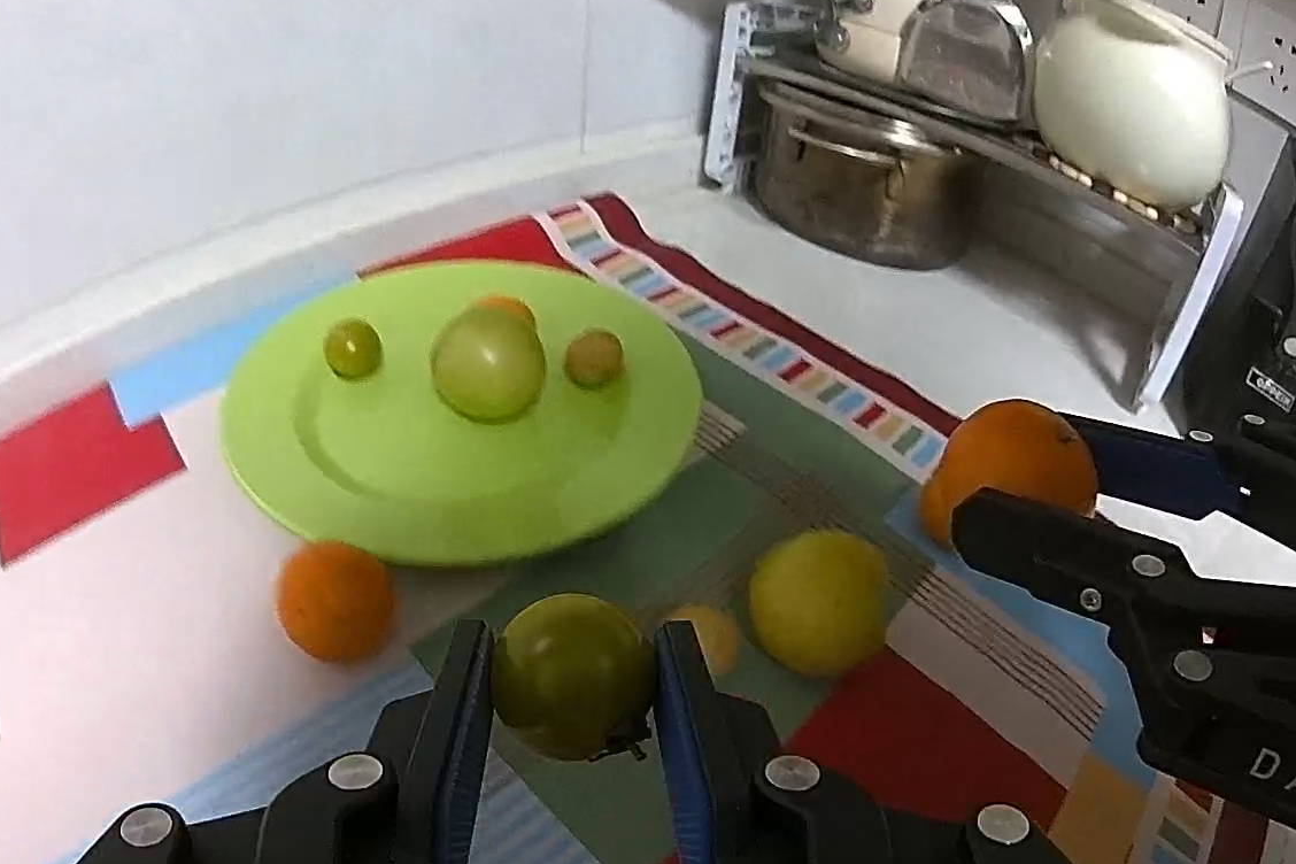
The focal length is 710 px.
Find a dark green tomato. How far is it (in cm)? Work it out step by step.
Position in the image: (572, 672)
Edges: (573, 593), (573, 761)
Span in pixels = 761 - 593 = 168 px
Real span ≈ 2.7 cm
Depth = focal length × real span / span in pixels = 710 × 2.7 / 168 = 11.4 cm
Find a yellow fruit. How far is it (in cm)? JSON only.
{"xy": [819, 601], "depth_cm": 20.8}
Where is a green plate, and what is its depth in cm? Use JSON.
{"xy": [375, 475], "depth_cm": 29.0}
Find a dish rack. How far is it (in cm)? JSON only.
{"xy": [1063, 177], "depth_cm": 34.0}
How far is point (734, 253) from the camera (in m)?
0.480
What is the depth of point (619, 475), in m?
0.282
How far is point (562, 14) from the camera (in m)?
0.405
